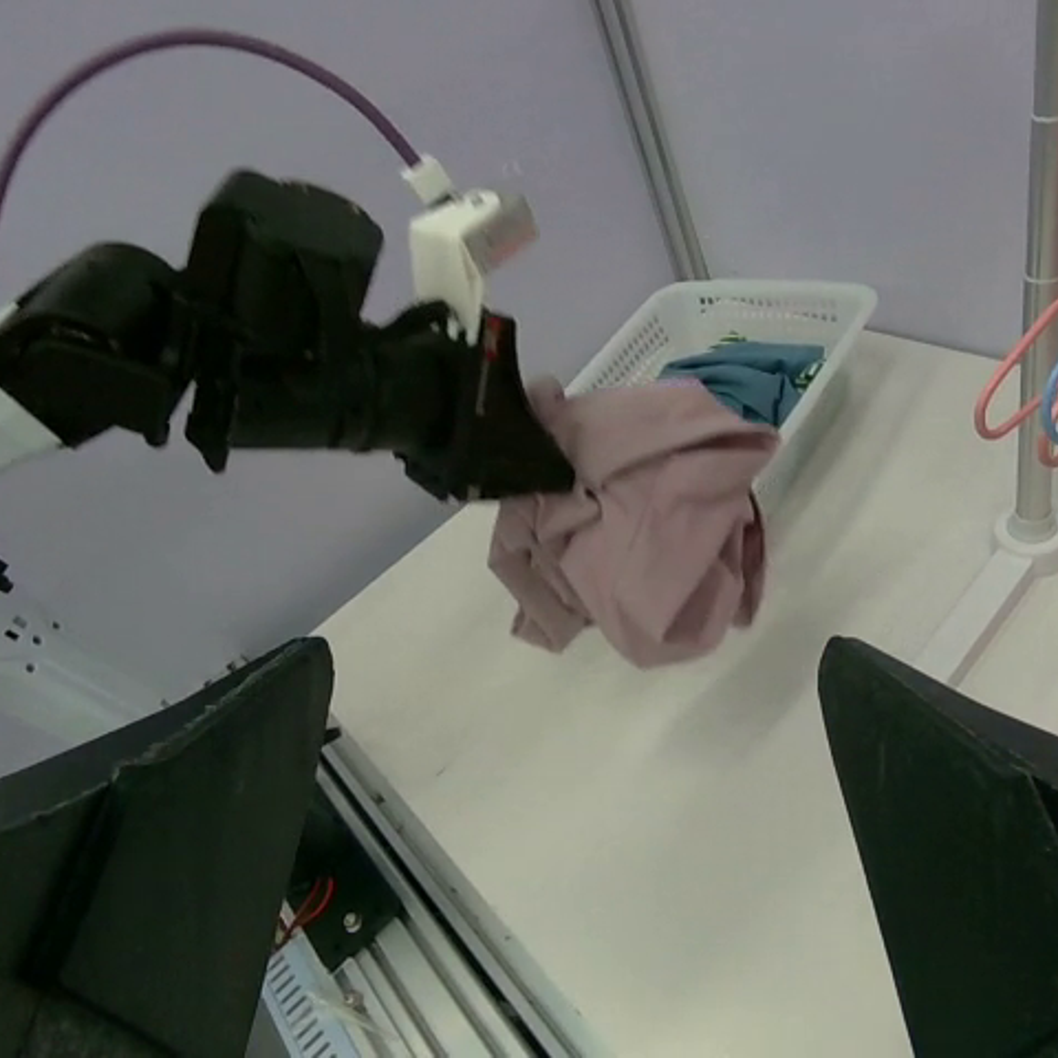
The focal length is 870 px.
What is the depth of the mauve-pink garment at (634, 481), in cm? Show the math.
Actual span ≈ 15.7 cm
Endpoints: (619, 651), (644, 385)
Span in the image = sqrt((644 - 619)^2 + (651 - 385)^2) = 267 px
Distance = focal length * actual span / span in the image = 870 * 15.7 / 267 = 51.2 cm
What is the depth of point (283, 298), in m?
0.347
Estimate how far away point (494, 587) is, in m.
0.878
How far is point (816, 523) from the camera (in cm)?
78.4
